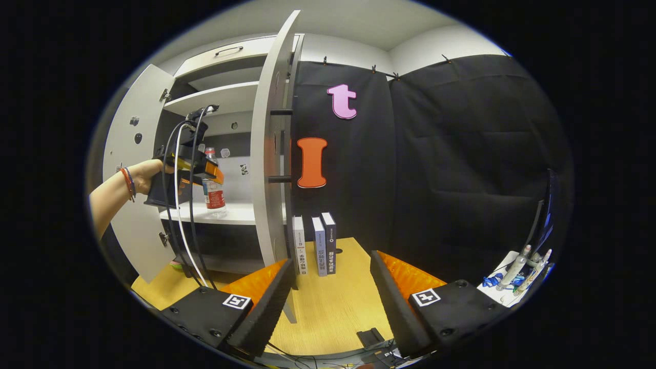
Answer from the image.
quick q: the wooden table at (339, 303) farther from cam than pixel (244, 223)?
Yes
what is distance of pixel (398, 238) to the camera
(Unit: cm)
About 96.3 cm
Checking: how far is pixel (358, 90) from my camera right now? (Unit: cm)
About 85.5 cm
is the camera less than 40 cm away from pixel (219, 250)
No
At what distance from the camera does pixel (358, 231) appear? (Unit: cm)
About 98.6 cm
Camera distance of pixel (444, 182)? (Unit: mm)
About 700 mm
